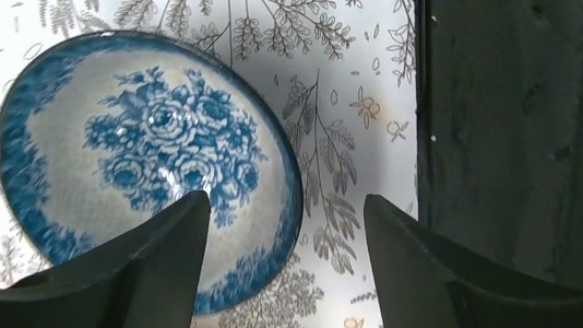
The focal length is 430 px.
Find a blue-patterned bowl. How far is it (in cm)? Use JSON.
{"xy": [121, 121], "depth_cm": 19.4}
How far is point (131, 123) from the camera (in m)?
0.20
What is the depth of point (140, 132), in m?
0.20
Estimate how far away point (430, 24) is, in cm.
18.0
